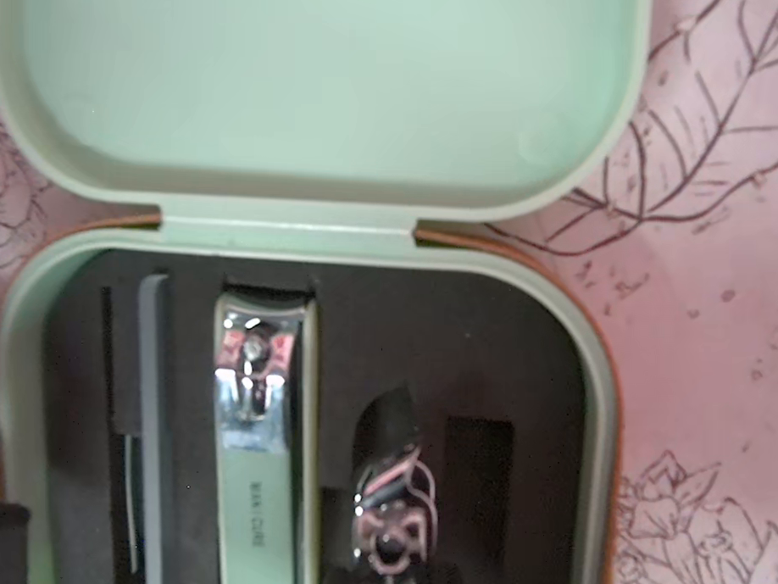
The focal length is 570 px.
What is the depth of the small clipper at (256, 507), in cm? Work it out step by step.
Physical span ≈ 1.7 cm
Opposite edges: (218, 508), (313, 507)
Span in the image = sqrt((313 - 218)^2 + (508 - 507)^2) = 95 px
Depth = focal length * physical span / span in the image = 570 * 1.7 / 95 = 10.2 cm
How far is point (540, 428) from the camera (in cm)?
10.0
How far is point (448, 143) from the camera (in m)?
0.099
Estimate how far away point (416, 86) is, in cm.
9.8
